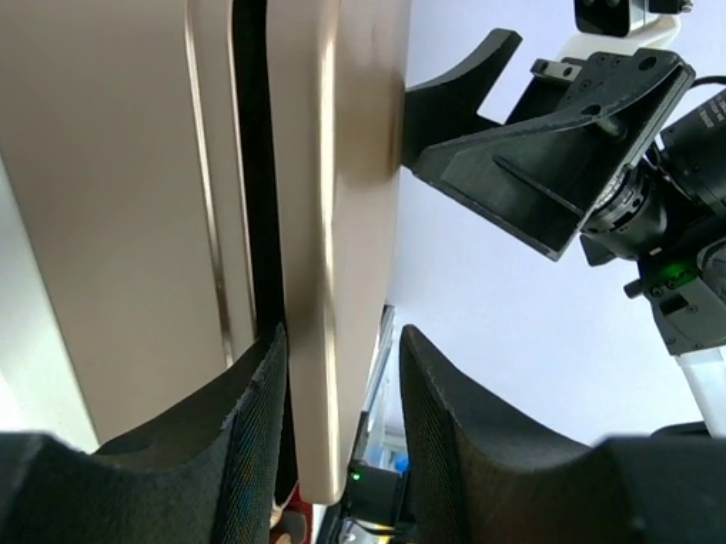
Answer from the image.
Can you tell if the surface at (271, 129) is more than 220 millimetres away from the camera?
no
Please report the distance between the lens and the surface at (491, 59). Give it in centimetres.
about 33.1 centimetres
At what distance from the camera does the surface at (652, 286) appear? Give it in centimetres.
about 35.0 centimetres
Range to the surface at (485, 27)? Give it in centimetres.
about 65.1 centimetres
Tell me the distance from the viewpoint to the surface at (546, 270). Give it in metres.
about 0.807 metres
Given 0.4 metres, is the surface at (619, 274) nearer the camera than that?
no
